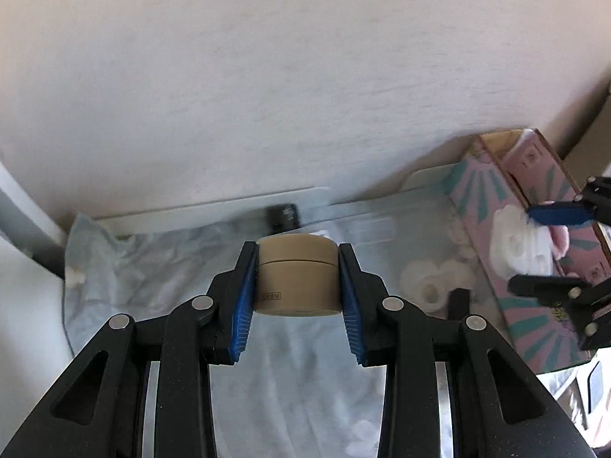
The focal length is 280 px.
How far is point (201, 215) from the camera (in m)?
0.259
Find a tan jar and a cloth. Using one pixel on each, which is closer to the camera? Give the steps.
Tan jar: pixel (298, 276), depth ≈ 9.7 cm
Cloth: pixel (298, 394), depth ≈ 17.2 cm
Depths: 9.7 < 17.2
Closer to the camera: tan jar
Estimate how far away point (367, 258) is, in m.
0.263
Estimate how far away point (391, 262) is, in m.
0.261
